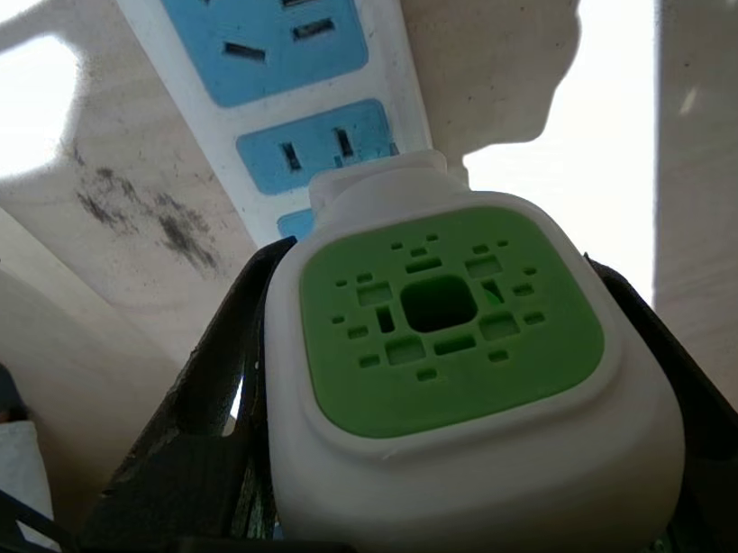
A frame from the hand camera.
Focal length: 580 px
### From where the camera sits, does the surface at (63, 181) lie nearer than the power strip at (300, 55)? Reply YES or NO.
NO.

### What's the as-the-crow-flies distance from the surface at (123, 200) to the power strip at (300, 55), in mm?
87 millimeters.

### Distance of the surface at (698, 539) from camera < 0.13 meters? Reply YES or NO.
YES.

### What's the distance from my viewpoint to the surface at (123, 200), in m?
0.182 meters.

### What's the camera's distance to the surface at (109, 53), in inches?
5.9 inches.

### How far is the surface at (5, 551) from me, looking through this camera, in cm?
33.3 centimeters.

